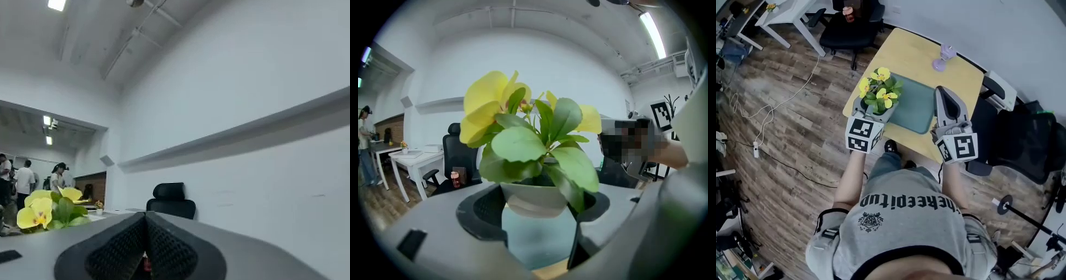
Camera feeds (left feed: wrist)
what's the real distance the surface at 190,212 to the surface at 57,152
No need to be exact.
6.3 m
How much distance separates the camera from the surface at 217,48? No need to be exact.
1.2 m
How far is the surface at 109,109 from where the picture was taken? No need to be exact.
2.4 m
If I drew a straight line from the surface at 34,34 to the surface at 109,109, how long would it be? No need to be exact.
2.1 m
